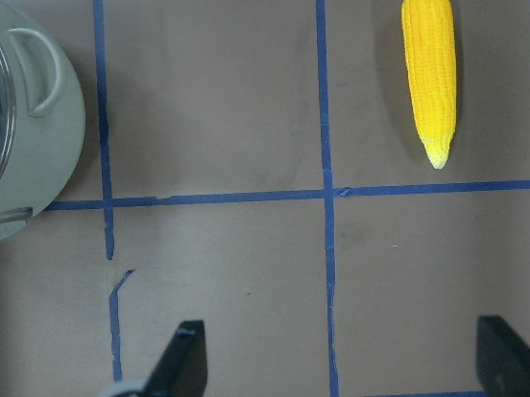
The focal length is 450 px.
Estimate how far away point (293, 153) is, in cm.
49.0
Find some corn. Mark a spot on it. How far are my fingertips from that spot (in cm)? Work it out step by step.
Where the fingertips would meet: pixel (338, 328), depth ≈ 16.0 cm
Corn: pixel (425, 9), depth ≈ 44.1 cm
Forward = object depth − fingertip depth = 44.1 − 16.0 = 28.1 cm
Right of the fingertips ≈ 10.8 cm
Down from the fingertips ≈ -21.6 cm
Distance = √(forward² + right² + down²) = √(28.1² + 10.8² + (-21.6)²) = 37.1 cm
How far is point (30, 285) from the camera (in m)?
0.495
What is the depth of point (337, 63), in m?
0.485
